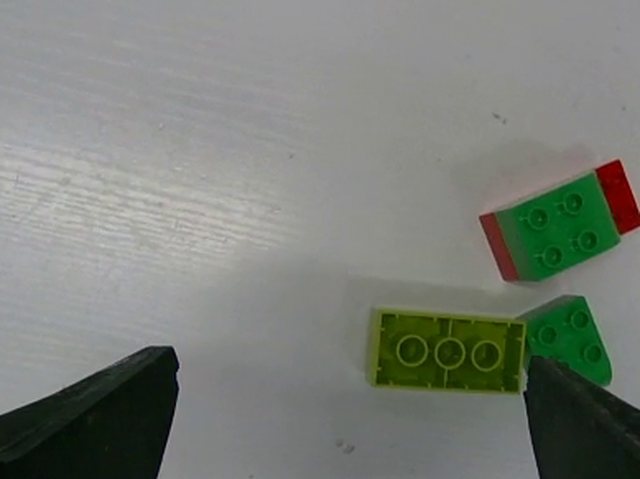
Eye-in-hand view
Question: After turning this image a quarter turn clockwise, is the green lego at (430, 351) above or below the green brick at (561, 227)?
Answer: above

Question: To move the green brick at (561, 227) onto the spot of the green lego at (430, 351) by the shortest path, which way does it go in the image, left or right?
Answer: left

